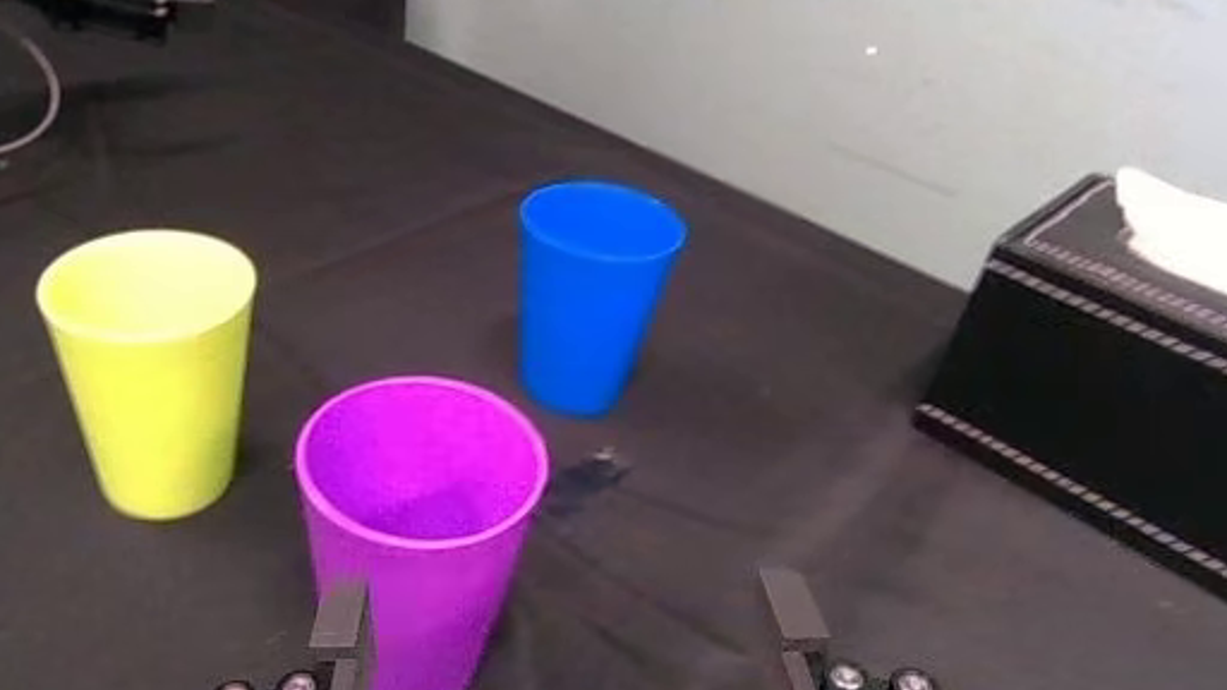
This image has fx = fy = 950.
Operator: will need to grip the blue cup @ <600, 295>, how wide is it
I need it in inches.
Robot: 2.1
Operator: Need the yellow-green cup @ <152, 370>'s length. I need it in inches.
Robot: 3.7
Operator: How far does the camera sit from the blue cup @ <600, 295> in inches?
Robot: 13.8
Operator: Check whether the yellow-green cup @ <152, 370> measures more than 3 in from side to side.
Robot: No.
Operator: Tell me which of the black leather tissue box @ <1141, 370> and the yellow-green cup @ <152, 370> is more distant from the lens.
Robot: black leather tissue box
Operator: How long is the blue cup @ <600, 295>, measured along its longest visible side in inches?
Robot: 3.8
